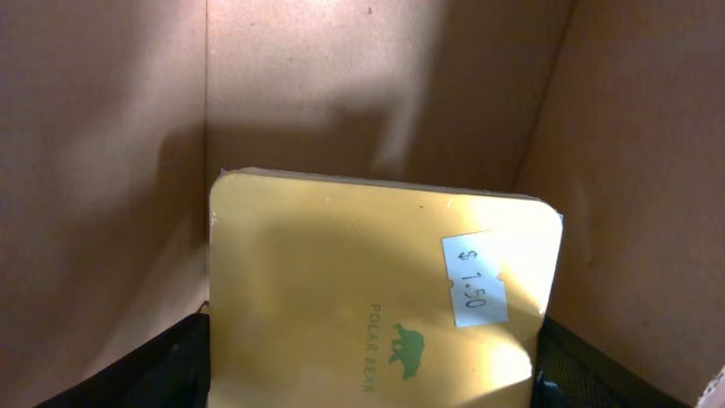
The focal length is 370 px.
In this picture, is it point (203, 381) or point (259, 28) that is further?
point (259, 28)

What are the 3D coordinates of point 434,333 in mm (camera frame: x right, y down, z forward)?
(15, 29, 81)

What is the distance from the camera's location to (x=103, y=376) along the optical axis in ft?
0.203

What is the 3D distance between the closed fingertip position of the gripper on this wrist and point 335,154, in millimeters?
80

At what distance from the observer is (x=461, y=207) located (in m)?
0.077

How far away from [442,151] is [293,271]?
9.2 cm

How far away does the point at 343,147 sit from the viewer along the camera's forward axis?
0.151m

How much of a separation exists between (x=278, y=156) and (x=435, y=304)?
9.8 centimetres

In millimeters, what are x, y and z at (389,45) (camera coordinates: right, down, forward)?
(9, -59, 137)

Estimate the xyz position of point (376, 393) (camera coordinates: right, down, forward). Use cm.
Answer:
(0.2, 4.4, 8.5)

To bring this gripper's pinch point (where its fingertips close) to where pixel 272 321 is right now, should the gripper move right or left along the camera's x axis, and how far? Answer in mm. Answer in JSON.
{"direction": "left", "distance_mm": 20}

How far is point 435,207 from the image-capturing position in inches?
3.05

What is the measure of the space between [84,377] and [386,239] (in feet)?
0.305

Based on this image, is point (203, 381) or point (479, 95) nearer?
point (203, 381)

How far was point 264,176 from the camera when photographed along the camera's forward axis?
0.078 m

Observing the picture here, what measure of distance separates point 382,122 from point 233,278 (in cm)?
9.0

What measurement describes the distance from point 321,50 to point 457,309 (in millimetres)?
107

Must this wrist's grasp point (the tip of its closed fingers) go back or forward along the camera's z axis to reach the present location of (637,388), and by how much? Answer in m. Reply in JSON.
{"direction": "back", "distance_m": 0.036}

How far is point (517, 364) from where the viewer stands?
0.266ft

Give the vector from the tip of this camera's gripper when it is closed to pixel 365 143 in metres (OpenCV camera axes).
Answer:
(0.001, -0.059, 0.055)

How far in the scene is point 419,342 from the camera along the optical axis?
82mm

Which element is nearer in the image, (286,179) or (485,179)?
(286,179)

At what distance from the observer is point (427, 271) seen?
3.14 inches

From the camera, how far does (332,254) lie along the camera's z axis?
0.265 ft

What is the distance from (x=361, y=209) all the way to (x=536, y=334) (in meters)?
0.050
